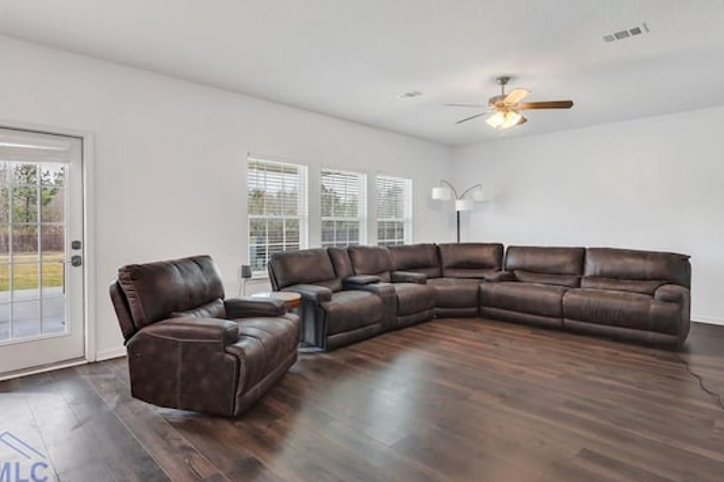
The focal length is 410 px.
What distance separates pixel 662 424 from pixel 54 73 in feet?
17.6

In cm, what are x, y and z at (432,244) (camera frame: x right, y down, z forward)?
(115, 5, 672)

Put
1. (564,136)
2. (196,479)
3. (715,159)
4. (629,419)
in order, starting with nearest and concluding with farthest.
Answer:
1. (196,479)
2. (629,419)
3. (715,159)
4. (564,136)

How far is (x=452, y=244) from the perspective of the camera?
6.69m

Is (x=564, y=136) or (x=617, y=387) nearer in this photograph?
(x=617, y=387)

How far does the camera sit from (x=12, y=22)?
3.10 meters

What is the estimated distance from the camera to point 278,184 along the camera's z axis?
17.7 feet

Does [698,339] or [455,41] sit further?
[698,339]

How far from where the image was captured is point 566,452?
233 cm

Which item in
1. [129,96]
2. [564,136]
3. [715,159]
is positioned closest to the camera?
[129,96]

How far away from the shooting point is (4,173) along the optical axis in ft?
11.2

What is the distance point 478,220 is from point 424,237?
114cm

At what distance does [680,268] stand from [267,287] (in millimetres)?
4946

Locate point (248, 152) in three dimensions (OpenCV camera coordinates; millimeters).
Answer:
(-1369, -1074, 4942)

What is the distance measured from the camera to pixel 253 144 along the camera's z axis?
500cm

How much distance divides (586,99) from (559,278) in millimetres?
2340

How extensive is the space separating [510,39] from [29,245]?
14.5 feet

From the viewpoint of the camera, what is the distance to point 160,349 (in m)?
2.78

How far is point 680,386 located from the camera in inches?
129

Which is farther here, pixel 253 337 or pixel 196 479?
pixel 253 337

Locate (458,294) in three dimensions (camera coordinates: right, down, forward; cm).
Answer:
(131, 72, 565)

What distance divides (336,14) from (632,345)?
14.4 feet

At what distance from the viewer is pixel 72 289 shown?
3788 millimetres
